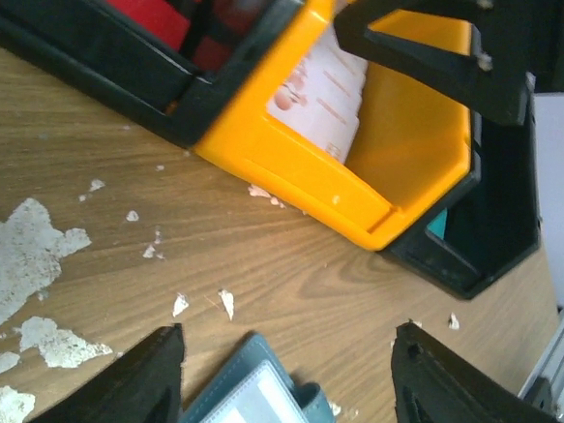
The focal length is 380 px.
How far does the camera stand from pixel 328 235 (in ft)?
0.762

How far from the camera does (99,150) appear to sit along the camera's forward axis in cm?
14.8

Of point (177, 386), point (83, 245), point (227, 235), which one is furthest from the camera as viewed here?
point (227, 235)

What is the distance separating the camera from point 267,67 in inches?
5.15

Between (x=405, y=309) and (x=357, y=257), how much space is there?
0.066 metres

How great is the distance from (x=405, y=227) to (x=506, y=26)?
0.374 ft

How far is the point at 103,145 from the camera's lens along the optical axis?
0.491 ft

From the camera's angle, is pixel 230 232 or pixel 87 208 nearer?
pixel 87 208

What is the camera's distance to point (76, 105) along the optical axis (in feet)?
0.476

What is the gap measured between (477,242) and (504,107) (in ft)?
0.593

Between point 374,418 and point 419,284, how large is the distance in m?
0.107

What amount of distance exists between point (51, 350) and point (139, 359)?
0.250 feet

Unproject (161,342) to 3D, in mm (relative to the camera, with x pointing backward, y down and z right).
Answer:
(-83, 29, -26)

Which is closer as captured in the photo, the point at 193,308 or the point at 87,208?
the point at 87,208

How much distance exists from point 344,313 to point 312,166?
0.355 ft

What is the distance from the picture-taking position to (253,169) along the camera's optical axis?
158 millimetres

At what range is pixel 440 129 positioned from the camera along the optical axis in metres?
0.203

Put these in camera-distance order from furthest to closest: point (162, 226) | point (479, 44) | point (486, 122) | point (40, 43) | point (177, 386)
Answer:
point (486, 122) → point (479, 44) → point (162, 226) → point (40, 43) → point (177, 386)

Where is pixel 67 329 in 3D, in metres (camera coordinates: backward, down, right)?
(-0.132, 0.041, -0.075)

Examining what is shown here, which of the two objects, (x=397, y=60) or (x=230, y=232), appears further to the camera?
(x=230, y=232)

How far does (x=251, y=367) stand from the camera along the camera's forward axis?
175 millimetres

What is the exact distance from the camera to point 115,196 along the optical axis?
0.150m

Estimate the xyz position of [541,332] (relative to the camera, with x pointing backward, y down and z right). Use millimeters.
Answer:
(-487, 158, 338)
